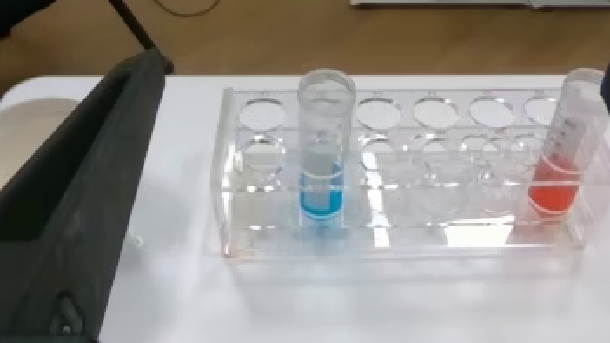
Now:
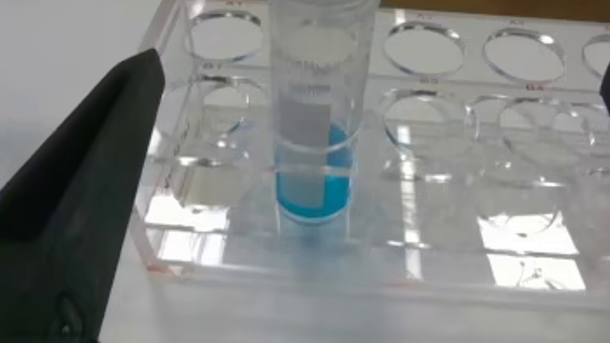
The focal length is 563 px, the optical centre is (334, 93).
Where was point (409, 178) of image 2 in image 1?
[375, 188]
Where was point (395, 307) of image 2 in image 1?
[374, 264]
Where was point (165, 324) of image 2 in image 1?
[242, 285]
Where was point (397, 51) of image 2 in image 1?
[362, 113]
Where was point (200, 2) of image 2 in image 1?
[244, 94]
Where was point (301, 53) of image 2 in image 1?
[316, 128]
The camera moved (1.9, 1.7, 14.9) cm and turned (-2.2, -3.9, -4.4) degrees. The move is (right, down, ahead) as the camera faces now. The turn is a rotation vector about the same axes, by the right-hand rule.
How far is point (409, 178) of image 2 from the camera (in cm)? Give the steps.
In image 1: (375, 188)
Lens distortion: small
Corrected for the turn = (375, 188) rotated by (2.2, 3.9, 4.4) degrees = (407, 171)
Disparity in y = 171 - 178 = -7 px, too small to triangulate
Depth ≈ 21.9 cm
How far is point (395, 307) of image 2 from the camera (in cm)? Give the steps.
In image 1: (374, 264)
Lens distortion: small
Corrected for the turn = (374, 264) rotated by (2.2, 3.9, 4.4) degrees = (400, 246)
Disparity in y = 246 - 307 = -61 px
Pixels from centre = 246 - 93 = 153 px
Depth = (focal length * move down - pixels from centre * move ahead) / disparity = (563 * 1.7 - 153 * 14.9) / (-61) = (957.1 - 2279.7) / (-61) = -1322.6 / (-61) = 21.7 cm
